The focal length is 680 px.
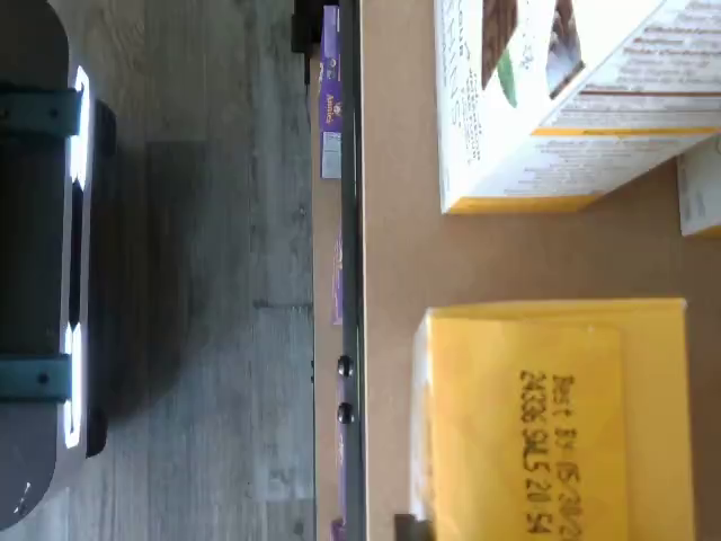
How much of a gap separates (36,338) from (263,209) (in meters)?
0.431

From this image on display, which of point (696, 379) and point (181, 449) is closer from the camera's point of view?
point (696, 379)

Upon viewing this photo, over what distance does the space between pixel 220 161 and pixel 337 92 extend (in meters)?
0.322

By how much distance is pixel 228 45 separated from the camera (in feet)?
3.304

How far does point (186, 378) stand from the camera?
941 millimetres

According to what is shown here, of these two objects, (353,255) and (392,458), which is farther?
(353,255)

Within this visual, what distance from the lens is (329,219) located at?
3.021 ft

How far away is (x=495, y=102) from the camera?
0.181 m

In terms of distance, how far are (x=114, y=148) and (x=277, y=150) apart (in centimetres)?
22.4

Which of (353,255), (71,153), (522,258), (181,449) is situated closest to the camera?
(522,258)

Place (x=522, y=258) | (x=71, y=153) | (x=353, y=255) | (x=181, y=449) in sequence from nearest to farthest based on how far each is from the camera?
(x=522, y=258) < (x=353, y=255) < (x=71, y=153) < (x=181, y=449)

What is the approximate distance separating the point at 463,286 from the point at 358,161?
6.3 cm

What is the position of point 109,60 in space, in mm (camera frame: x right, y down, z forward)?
(-375, -320, 985)

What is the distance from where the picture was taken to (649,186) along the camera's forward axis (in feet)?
0.873

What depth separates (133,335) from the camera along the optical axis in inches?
37.02

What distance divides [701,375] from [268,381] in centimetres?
75.2

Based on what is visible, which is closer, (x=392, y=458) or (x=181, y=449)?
(x=392, y=458)

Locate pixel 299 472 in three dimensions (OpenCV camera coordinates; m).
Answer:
(-0.098, 0.263, 0.943)

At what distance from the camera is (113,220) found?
95.6cm

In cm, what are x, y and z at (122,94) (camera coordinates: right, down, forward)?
(-35.6, -27.0, 98.1)

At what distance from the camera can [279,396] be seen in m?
0.953

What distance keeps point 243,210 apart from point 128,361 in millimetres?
262

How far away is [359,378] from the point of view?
0.260m
